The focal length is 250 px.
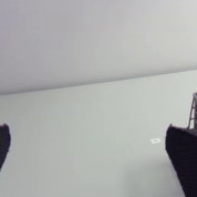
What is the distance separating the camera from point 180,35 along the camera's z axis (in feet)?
2.594

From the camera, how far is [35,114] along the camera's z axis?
2.055 ft

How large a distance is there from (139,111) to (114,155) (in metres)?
0.180

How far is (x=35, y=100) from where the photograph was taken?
0.718 meters

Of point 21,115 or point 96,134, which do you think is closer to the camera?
point 96,134

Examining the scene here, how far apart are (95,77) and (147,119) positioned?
31.3 cm

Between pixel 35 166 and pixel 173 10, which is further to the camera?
pixel 173 10

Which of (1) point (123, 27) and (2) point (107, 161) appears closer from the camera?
(2) point (107, 161)

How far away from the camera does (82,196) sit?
1.143ft

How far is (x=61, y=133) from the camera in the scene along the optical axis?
529 millimetres

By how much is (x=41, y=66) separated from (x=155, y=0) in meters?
0.420

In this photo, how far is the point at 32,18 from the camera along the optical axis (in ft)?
2.335

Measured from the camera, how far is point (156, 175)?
37.4 cm

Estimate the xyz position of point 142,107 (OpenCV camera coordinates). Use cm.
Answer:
(10.6, 2.4, 60.2)

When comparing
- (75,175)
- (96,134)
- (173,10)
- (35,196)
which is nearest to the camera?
(35,196)

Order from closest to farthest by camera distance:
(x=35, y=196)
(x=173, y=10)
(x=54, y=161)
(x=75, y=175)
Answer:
(x=35, y=196)
(x=75, y=175)
(x=54, y=161)
(x=173, y=10)

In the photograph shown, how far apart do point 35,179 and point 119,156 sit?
149 mm

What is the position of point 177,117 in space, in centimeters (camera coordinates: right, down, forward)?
(17.4, 4.5, 53.5)

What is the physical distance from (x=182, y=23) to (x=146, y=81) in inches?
9.07

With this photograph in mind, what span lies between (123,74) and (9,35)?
0.386 metres

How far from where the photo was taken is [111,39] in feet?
2.516

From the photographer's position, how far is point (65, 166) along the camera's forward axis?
419 millimetres

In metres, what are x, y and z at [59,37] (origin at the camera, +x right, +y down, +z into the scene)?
(-0.120, -0.187, 0.744)
